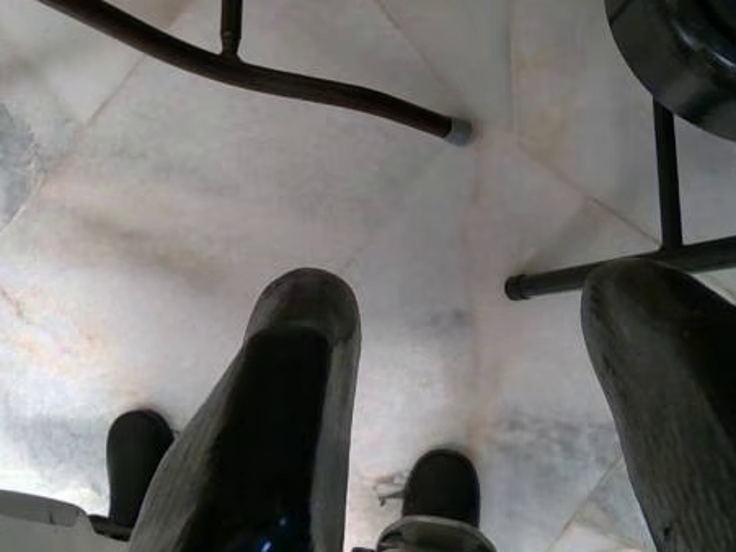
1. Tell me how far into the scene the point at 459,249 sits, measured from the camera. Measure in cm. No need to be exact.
65
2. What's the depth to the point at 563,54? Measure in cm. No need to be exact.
66
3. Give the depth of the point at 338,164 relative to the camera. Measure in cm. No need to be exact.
68
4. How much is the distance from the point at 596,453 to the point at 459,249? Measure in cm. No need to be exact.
23
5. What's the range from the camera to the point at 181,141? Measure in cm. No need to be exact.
70
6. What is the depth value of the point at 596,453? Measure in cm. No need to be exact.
62
